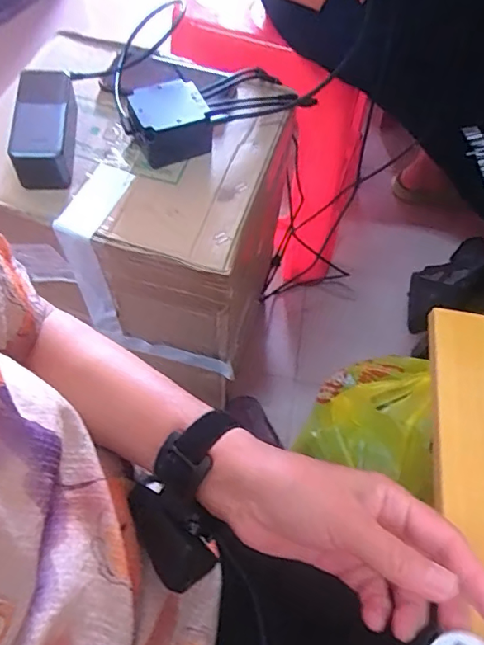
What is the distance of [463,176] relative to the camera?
85.0 cm

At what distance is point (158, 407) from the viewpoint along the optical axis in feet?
1.061

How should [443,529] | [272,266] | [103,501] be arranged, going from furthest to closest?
[272,266]
[103,501]
[443,529]

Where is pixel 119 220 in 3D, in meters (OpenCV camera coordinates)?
(-0.128, -0.107, 0.526)

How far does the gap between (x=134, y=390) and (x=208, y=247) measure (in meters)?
0.222

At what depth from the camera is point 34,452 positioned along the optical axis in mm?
263

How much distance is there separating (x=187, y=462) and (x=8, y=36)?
156.4cm

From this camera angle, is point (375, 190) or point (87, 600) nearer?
point (87, 600)

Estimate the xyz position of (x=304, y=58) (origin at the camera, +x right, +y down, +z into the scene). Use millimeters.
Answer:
(86, -362, 690)

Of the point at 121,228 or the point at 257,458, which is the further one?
the point at 121,228

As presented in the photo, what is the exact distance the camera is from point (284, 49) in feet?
2.285

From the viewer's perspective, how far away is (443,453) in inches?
17.78

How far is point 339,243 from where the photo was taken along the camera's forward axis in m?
1.109

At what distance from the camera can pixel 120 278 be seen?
0.577 metres

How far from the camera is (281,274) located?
100.3cm

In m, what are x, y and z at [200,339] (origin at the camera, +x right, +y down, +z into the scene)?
(-0.054, 0.022, 0.649)

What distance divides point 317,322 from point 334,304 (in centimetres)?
5.8

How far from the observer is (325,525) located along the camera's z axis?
0.257m

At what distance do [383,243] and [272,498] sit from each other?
2.931 ft

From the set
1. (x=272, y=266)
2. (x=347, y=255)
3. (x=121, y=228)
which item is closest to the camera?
(x=121, y=228)

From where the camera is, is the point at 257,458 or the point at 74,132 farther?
the point at 74,132

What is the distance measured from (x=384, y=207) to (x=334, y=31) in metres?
0.597
